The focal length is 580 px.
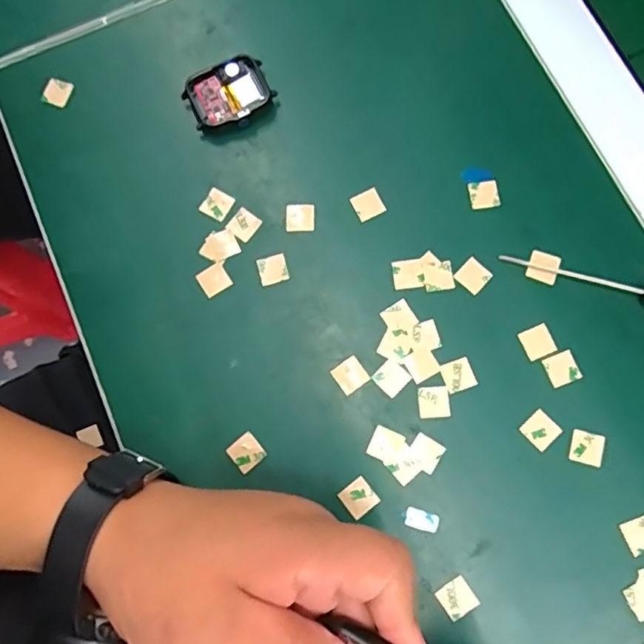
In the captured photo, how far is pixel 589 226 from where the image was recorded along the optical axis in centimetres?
30.7

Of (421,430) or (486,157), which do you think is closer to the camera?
(421,430)

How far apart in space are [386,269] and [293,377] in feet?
0.249

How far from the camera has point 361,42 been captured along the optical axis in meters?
0.344

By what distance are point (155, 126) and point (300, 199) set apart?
0.315 feet

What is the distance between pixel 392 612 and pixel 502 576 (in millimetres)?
83

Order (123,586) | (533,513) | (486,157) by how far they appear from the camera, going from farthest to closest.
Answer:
(486,157) > (533,513) > (123,586)

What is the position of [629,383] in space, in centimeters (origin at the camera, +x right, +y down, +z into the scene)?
(15.4, 3.1, 29.0)

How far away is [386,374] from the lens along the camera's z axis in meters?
0.298

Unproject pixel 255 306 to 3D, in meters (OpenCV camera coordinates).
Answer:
(-0.035, -0.008, 0.309)

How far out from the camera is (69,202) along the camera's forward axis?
321 millimetres

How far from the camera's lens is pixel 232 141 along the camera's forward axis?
1.097 feet

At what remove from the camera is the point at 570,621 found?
0.269 meters

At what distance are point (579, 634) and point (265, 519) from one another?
0.536ft

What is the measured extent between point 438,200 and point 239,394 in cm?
15.1

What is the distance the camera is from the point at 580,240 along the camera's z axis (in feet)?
1.005

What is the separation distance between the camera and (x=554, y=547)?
0.908 ft

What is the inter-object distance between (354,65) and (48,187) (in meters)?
0.188

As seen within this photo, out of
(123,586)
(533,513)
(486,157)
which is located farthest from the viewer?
(486,157)

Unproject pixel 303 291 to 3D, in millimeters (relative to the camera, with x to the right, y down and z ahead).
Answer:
(-10, -16, 309)

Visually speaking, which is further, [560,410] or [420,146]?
[420,146]

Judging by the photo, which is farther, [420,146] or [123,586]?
[420,146]

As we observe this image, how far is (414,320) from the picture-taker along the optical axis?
0.304 m
